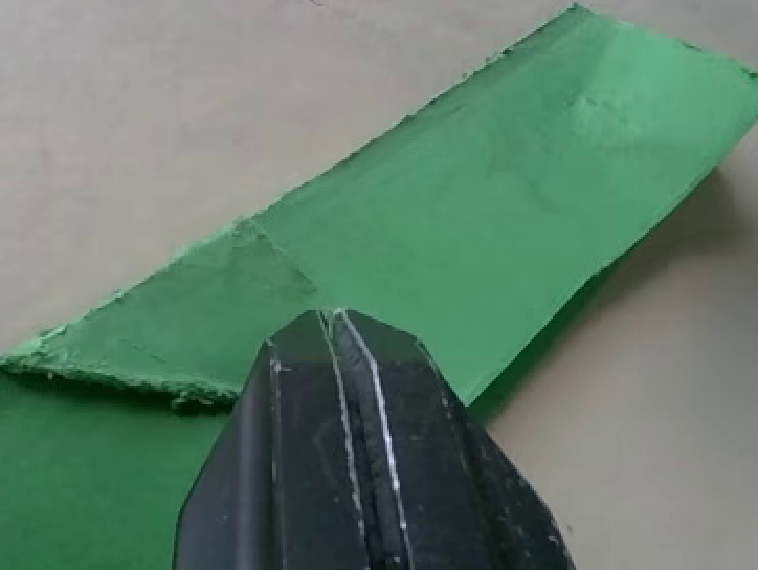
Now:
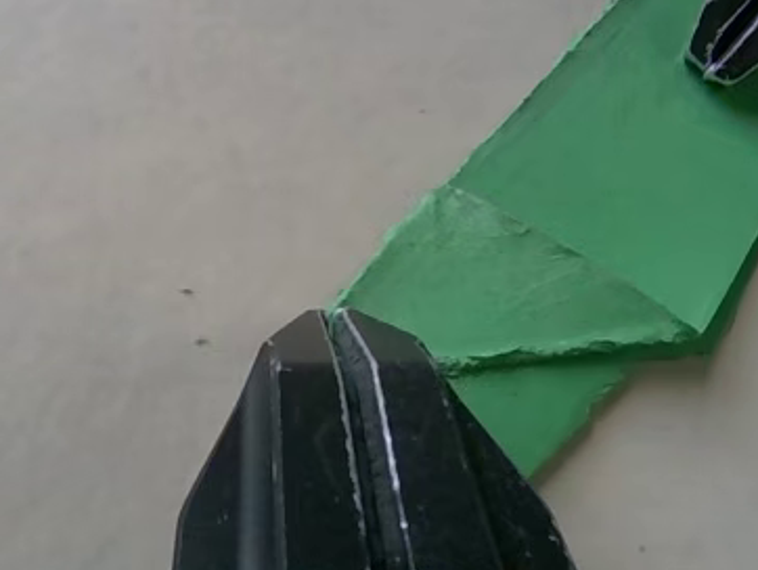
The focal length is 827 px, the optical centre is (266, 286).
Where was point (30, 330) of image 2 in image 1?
out of view
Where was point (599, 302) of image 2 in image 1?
hidden
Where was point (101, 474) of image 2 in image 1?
out of view
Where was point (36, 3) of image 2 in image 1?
out of view
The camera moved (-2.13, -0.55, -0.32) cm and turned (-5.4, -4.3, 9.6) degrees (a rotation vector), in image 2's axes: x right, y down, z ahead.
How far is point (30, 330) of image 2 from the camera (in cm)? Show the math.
In image 1: out of view, so can't triangulate
Depth ≈ 10.7 cm
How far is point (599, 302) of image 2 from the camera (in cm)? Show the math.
In image 1: hidden, so can't triangulate
Depth ≈ 10.9 cm
